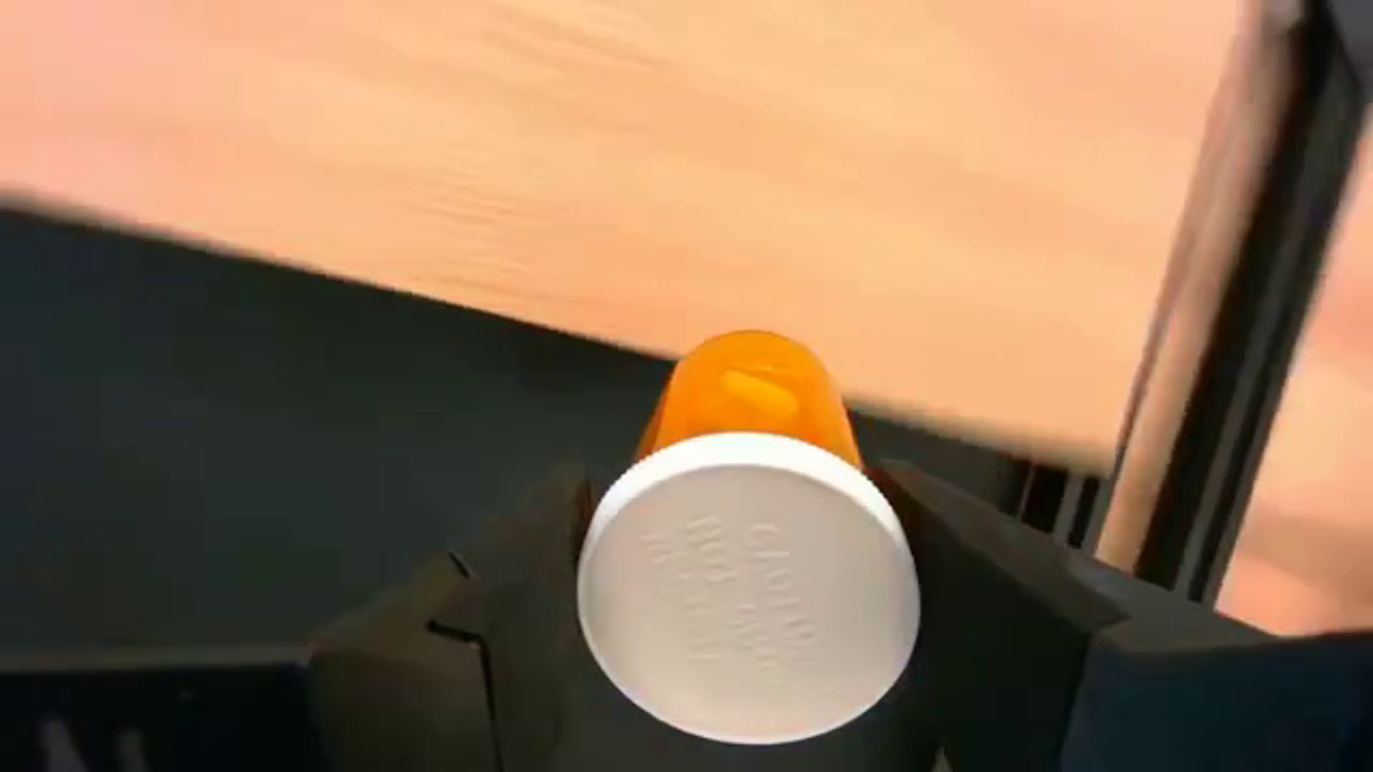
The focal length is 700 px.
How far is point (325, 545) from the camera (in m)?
0.257
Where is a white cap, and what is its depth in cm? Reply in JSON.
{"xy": [751, 590], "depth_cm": 8.8}
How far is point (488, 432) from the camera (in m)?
0.257
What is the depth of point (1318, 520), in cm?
27.2
